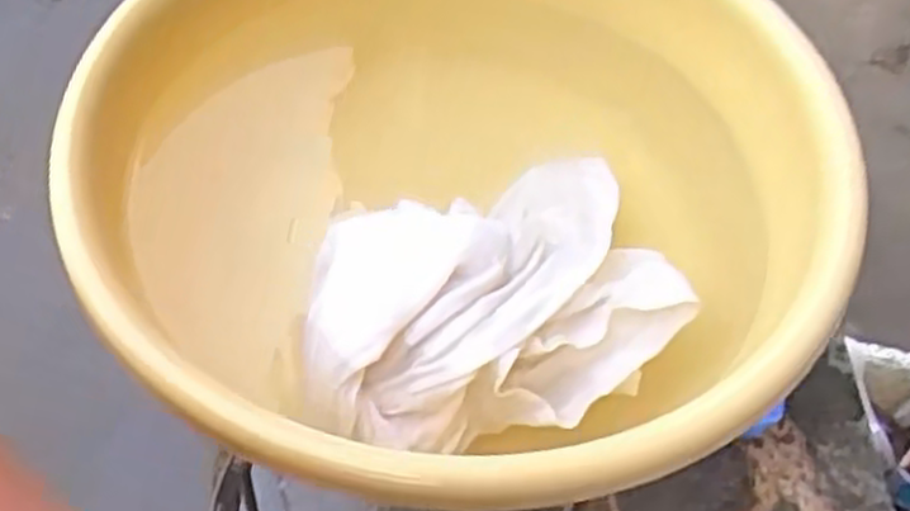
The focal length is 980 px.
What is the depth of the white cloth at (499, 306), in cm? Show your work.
Endpoints: (305, 381), (689, 283)
Physical size ≈ 19.7 cm
Size in pixels = √((689 − 305)² + (381 − 283)²) = 396 px
Depth = focal length × physical size ÷ size in pixels = 980 × 19.7 ÷ 396 = 48.8 cm
